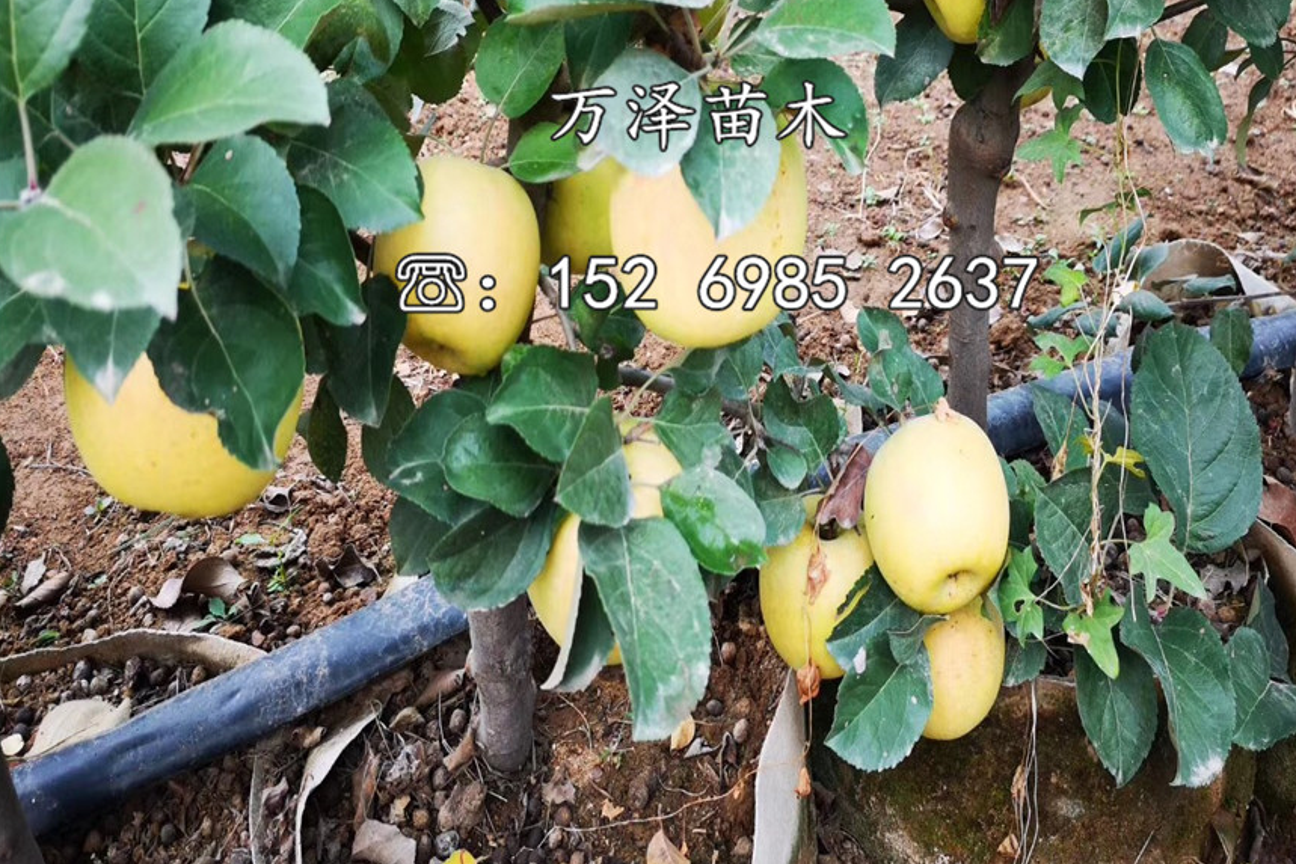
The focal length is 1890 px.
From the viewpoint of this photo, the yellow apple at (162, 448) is 66.1 centimetres away.
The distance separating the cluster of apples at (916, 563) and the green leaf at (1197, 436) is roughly 18.7 centimetres.
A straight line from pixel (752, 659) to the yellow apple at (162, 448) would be 45.4 centimetres long.
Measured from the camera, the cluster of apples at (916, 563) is 80.7 centimetres away.
